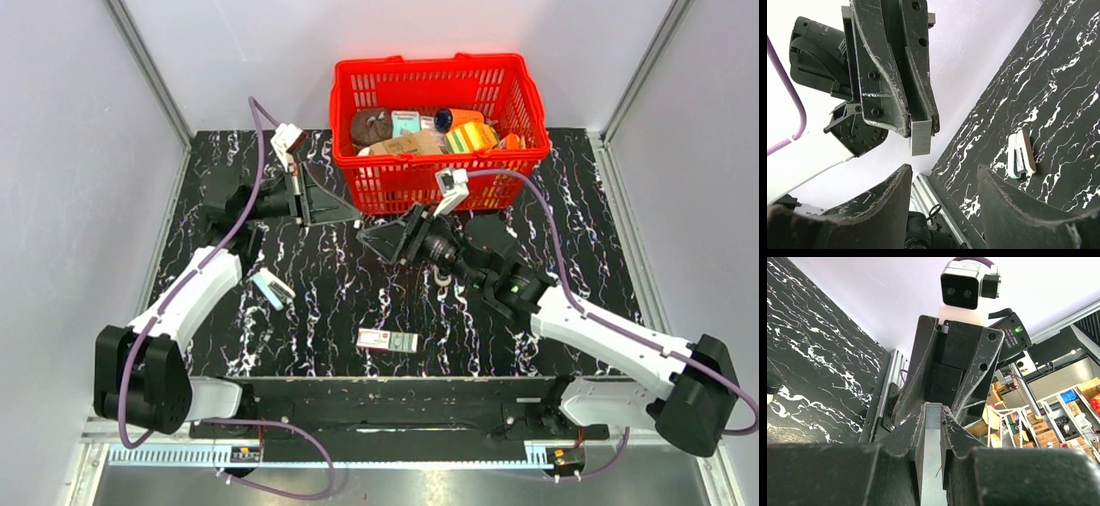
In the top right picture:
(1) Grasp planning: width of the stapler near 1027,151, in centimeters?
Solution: 5.2
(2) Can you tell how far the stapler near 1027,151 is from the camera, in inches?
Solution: 18.4
